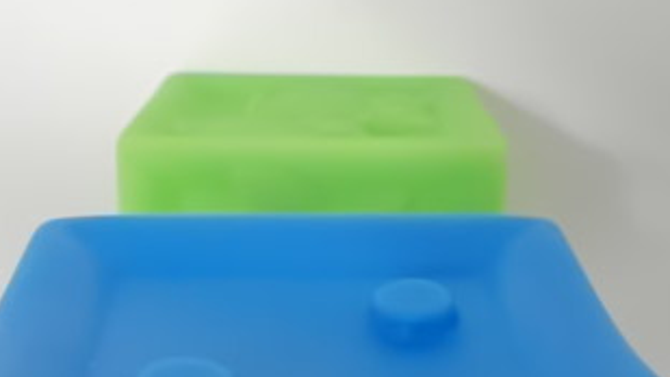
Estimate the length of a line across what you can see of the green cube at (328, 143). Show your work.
Real size ≈ 5.2 cm
Edges: (120, 143), (504, 143)
Size in pixels = 504 − 120 = 384 px
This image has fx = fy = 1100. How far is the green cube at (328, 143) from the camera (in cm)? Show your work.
Distance from the camera = focal length × real size / size in pixels = 1100 × 5.2 / 384 = 14.9 cm
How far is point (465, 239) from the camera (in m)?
0.108
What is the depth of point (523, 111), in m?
0.199
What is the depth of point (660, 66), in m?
0.196
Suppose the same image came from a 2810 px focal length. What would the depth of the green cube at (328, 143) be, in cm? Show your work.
Distance from the camera = focal length × real size / size in pixels = 2810 × 5.2 / 384 = 38.1 cm
